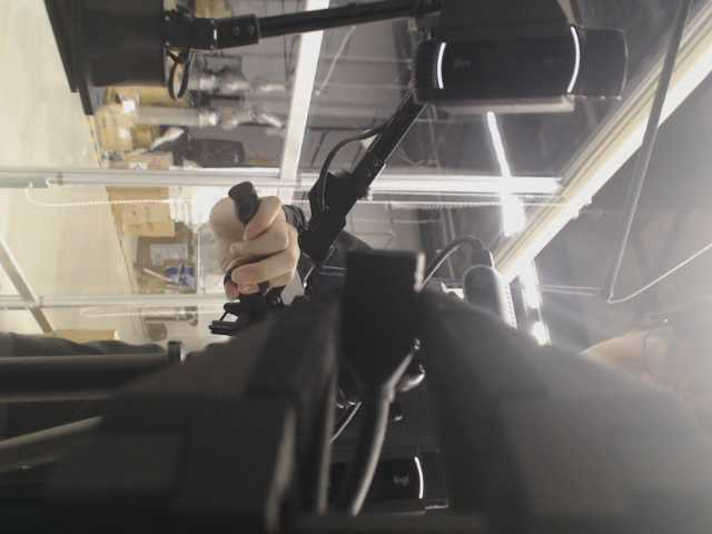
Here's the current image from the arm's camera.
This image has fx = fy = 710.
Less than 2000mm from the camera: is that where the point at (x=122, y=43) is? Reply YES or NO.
YES.
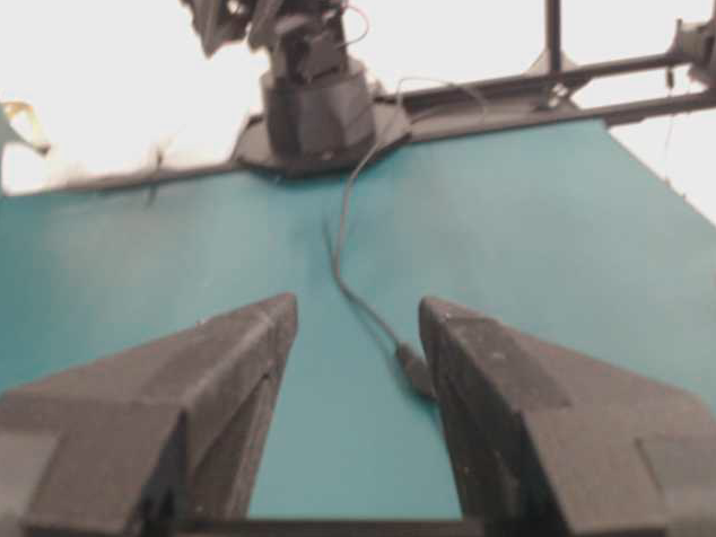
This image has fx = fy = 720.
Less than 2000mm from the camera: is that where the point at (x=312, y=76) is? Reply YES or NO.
YES.
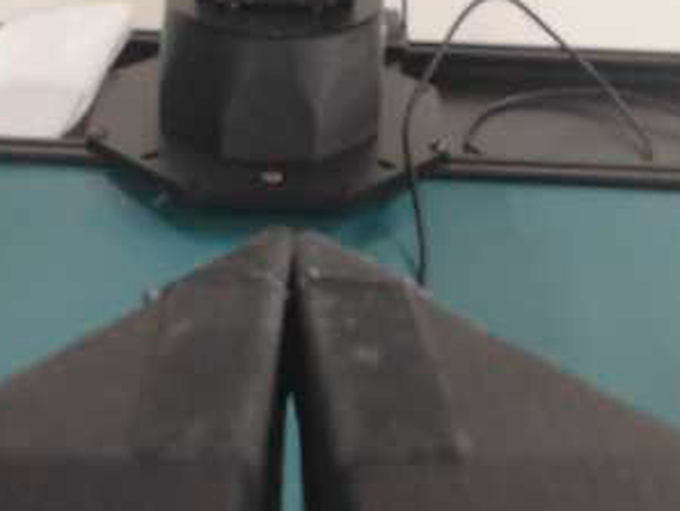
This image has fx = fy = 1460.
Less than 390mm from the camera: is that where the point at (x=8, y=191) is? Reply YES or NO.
NO.
